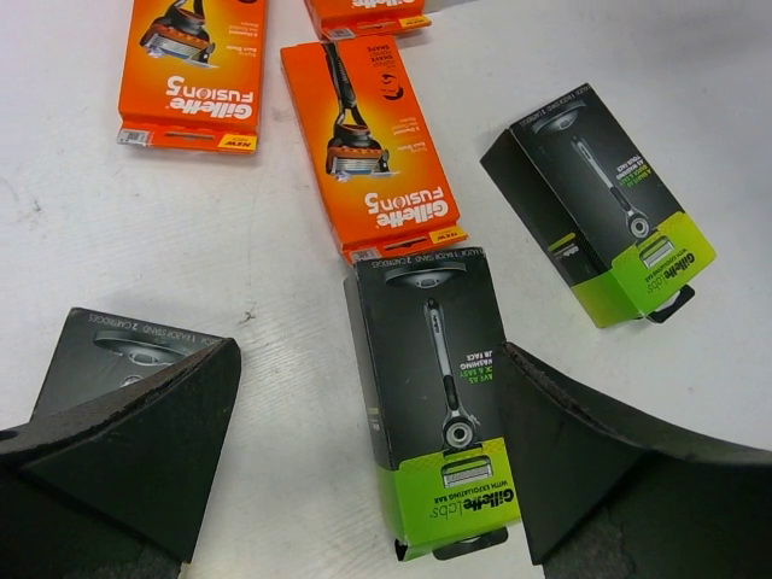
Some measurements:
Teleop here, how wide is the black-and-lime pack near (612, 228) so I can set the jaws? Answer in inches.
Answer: 4.3
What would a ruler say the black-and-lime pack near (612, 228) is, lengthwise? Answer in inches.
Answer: 7.8
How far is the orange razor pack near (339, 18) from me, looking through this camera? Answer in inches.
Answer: 15.7
